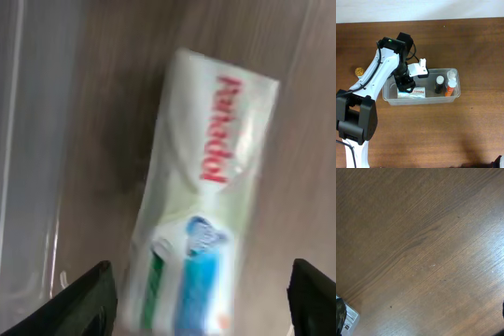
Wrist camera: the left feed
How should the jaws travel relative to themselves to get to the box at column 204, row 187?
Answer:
0.000 meters right, 0.003 meters up, 0.051 meters forward
